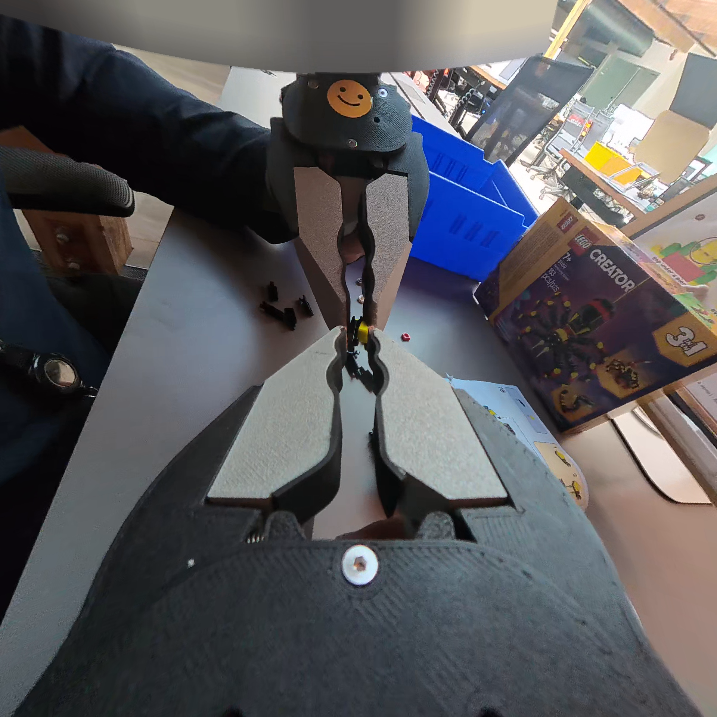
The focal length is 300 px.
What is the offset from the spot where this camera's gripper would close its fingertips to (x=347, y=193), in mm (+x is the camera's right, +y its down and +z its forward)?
(-7, -91, 39)

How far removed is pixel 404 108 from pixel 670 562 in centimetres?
41.1

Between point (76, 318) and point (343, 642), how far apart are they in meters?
0.448

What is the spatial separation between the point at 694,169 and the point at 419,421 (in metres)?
3.480

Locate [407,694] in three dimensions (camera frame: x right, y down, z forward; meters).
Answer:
(0.006, 0.042, 0.038)

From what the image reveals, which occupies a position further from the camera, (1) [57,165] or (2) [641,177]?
(2) [641,177]

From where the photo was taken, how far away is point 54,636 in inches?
4.75

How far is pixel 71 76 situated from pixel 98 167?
0.136 m

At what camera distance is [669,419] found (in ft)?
0.865

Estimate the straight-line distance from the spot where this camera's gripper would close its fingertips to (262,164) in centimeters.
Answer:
19.7

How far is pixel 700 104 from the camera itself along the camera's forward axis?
54.20 inches

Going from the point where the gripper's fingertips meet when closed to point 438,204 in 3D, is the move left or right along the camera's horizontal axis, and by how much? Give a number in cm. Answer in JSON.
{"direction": "right", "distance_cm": 9.1}

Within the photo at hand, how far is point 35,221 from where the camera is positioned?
835mm

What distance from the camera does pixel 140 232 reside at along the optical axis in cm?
122.0

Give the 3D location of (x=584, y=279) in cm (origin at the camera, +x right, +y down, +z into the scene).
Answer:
(21.2, -7.4, 28.3)

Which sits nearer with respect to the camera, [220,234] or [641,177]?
[220,234]

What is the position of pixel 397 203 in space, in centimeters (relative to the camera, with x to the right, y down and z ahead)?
(2.2, -8.7, 16.8)

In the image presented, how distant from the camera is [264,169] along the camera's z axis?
25.4cm

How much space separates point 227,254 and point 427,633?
308mm

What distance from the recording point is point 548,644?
1.64 inches

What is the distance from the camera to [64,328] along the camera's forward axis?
0.237m

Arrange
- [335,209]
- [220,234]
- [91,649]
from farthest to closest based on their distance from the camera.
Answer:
[220,234] > [335,209] > [91,649]

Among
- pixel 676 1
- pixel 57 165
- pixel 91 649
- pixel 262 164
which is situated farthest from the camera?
pixel 676 1

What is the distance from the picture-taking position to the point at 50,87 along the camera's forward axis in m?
0.235

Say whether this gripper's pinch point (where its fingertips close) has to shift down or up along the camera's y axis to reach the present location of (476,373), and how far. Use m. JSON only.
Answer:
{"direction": "down", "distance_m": 0.030}

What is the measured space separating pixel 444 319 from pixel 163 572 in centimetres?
33.9

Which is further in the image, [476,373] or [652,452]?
[652,452]
